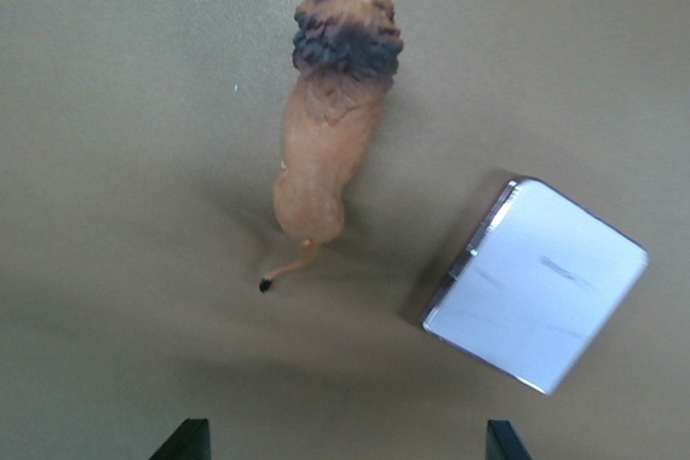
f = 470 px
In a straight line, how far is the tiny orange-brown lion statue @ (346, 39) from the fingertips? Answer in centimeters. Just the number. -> 12.6
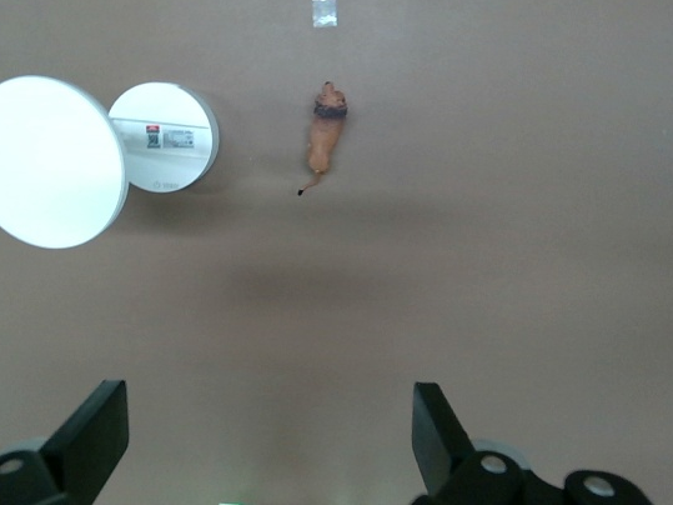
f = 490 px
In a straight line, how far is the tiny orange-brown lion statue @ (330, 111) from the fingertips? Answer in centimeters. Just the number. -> 34.7
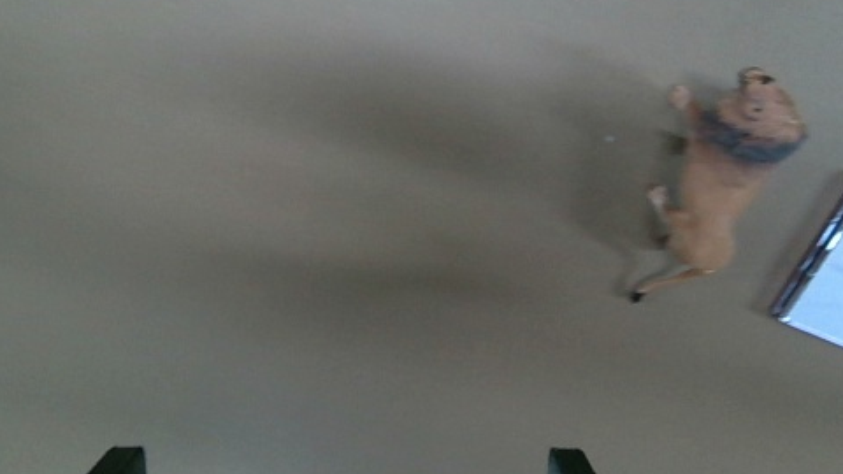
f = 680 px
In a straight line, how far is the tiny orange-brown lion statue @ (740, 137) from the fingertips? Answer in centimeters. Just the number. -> 19.7
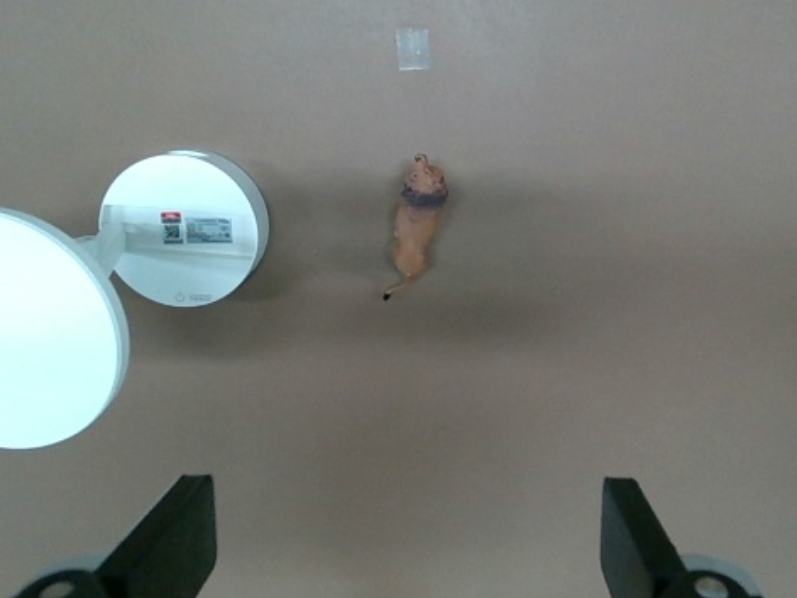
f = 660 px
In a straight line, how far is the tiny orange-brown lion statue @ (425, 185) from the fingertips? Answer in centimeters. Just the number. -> 30.4
